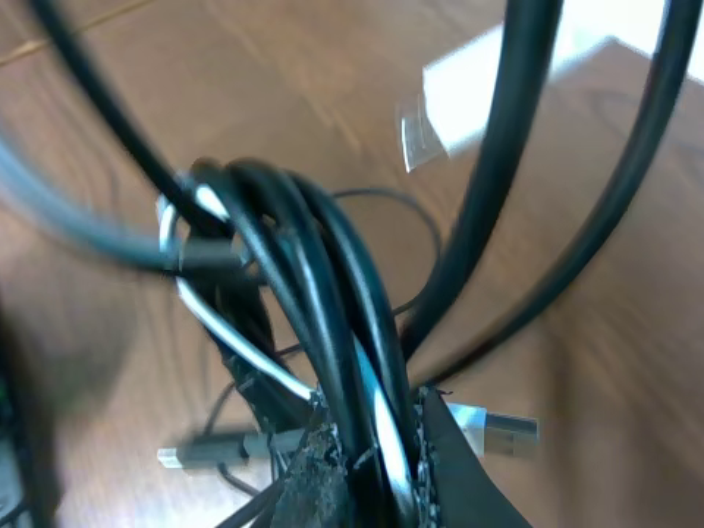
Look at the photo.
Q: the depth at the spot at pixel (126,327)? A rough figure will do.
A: 44 centimetres
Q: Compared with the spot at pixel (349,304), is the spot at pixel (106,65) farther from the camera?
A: yes
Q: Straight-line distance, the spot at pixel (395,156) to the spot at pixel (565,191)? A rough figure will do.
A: 17 centimetres
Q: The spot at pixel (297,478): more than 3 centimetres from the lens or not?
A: yes
